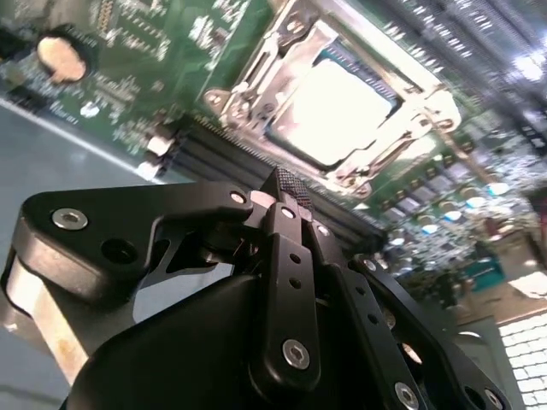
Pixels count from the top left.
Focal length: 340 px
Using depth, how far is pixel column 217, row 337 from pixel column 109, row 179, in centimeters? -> Around 14.3 cm.
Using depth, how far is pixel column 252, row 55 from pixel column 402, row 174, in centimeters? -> Around 9.7 cm.
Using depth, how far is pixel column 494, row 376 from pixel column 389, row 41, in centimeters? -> Around 19.2 cm.
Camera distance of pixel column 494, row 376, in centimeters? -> Around 19.2 cm.
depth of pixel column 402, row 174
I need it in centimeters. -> Around 17.8 cm.
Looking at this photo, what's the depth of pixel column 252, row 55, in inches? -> Around 5.6 in.
